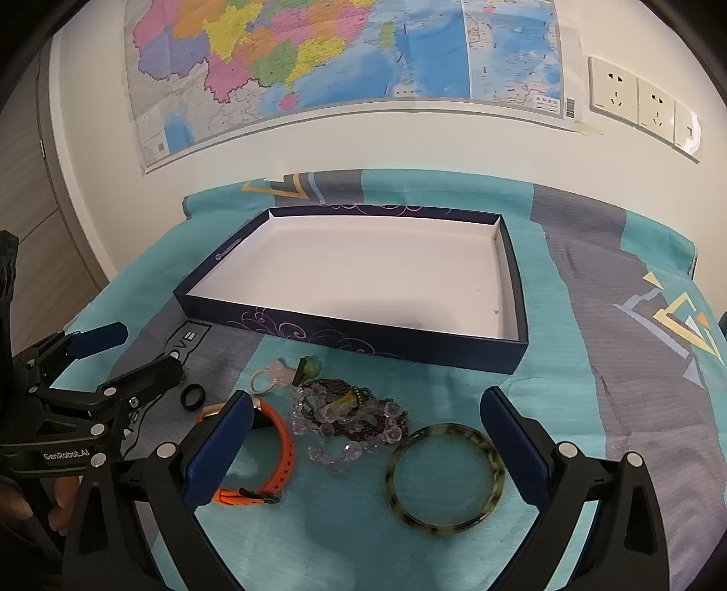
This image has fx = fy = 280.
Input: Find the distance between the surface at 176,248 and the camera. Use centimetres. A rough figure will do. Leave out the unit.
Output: 38
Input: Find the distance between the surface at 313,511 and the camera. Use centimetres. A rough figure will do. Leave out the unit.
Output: 12
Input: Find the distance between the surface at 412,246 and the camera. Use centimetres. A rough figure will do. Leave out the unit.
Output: 28
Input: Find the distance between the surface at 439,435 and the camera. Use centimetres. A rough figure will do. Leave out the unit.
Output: 14
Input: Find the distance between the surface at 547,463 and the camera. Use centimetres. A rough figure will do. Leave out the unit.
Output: 6
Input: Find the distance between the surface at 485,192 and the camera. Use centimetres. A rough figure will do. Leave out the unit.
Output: 34
